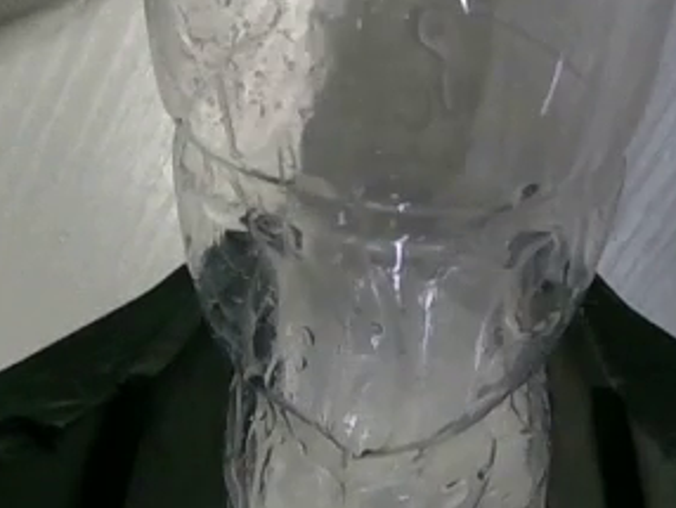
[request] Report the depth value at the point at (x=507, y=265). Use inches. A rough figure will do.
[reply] 5
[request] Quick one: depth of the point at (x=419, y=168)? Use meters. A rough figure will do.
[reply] 0.13
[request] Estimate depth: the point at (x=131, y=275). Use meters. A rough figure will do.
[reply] 0.18
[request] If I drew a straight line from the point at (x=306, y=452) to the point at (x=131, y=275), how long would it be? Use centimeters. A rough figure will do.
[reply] 6
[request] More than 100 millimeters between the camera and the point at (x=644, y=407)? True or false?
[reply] False
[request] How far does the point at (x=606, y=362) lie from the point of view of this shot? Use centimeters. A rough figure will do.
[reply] 9
